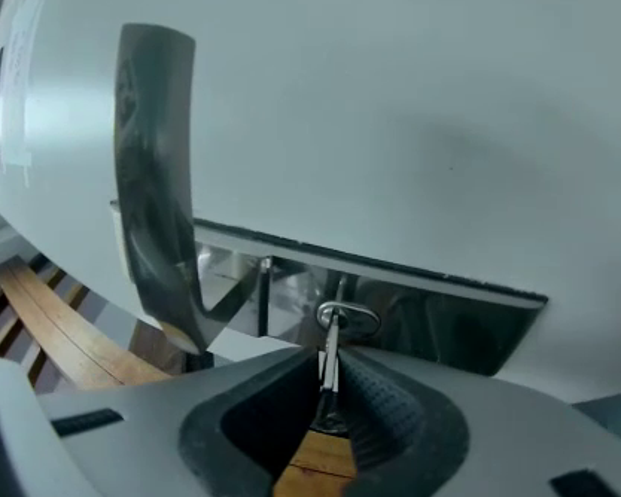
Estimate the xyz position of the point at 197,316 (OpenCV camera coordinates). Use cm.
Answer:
(-5.1, 3.1, 9.5)

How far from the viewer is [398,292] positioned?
0.375 ft

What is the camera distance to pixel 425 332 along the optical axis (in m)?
0.12

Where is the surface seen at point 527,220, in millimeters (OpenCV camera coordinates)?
(114, -14, 88)

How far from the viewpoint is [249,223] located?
12.5 centimetres

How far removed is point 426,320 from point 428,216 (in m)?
0.06

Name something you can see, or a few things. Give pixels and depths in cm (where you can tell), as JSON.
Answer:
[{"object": "round keyhole cylinder", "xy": [347, 317], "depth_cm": 12.9}, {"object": "plate", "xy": [454, 320], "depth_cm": 11.4}, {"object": "handle", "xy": [149, 189], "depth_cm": 7.4}, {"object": "thin metal key", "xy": [328, 365]}]

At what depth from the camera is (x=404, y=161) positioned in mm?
95

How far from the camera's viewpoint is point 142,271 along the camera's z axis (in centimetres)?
8.5

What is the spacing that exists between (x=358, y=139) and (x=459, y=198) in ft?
0.19

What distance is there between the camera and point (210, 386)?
0.07 meters

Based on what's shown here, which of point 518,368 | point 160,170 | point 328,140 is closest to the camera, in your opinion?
point 160,170

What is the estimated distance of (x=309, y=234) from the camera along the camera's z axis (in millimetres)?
119

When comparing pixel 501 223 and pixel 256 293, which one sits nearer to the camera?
pixel 501 223

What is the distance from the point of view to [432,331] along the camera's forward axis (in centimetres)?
11.9

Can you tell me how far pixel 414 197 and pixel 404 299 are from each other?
0.06 meters

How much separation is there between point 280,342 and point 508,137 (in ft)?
0.60

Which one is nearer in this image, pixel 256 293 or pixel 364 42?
pixel 364 42
